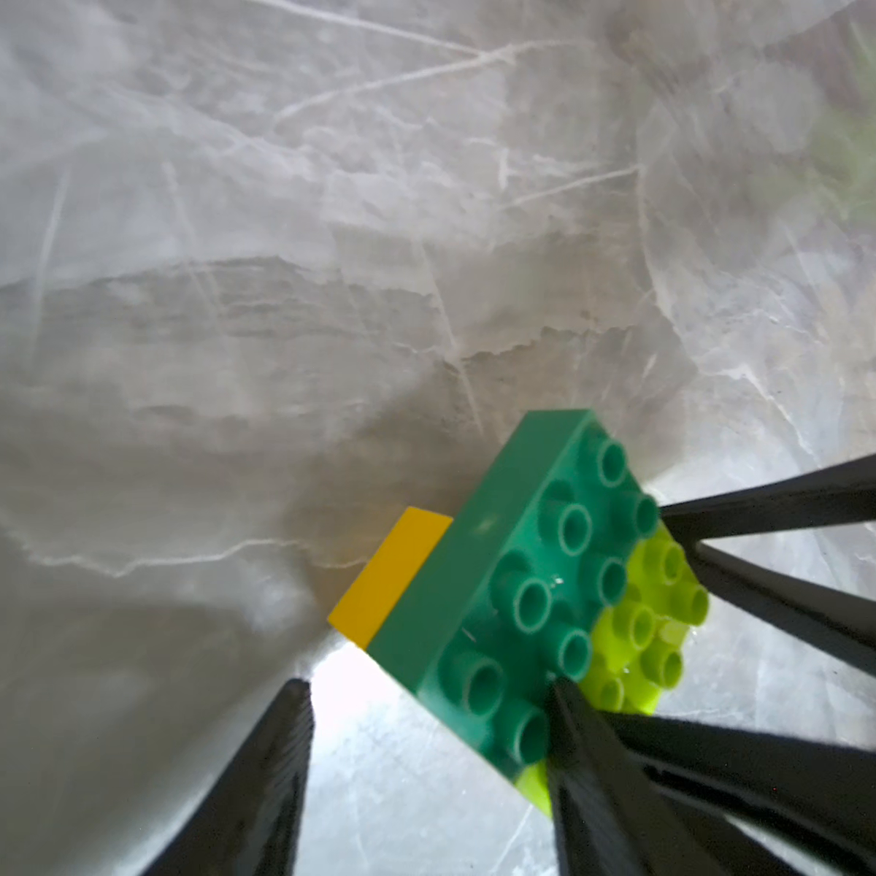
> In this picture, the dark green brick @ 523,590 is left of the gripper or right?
With respect to the fingers, the dark green brick @ 523,590 is located on the right.
